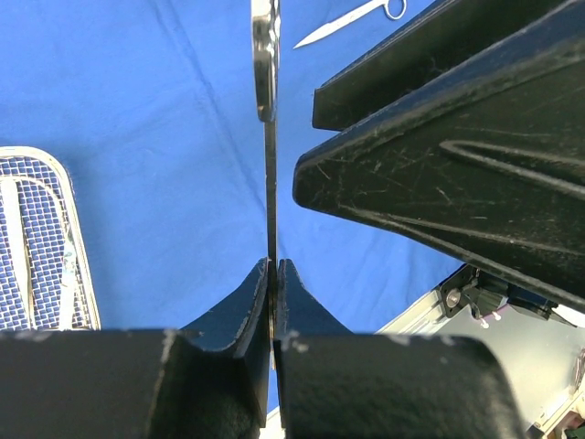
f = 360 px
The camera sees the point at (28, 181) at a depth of 0.291 metres.
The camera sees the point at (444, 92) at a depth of 0.068 metres.
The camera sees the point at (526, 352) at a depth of 0.701 metres.
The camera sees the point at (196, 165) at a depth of 0.352 metres.
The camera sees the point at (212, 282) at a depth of 0.383 metres.
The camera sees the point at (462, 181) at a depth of 0.076 metres.
